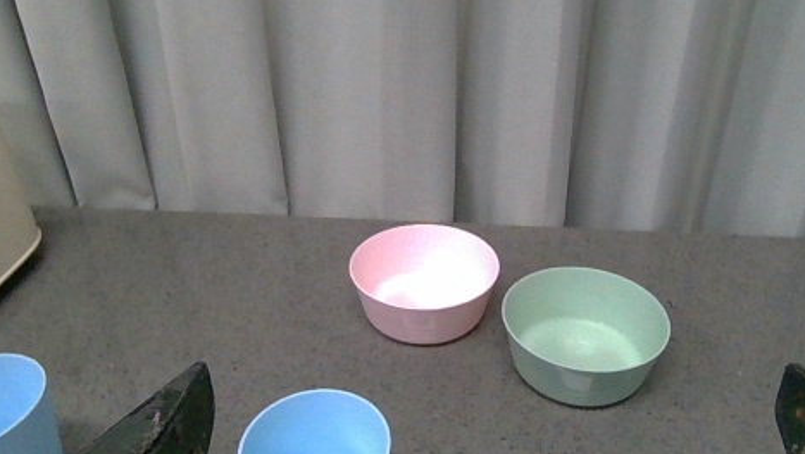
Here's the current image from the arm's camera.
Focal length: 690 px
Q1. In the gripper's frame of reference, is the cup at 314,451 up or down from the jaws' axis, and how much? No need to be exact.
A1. 9 inches down

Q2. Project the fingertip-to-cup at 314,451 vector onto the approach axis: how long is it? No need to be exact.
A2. approx. 8 inches

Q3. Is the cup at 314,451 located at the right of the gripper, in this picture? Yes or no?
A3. no

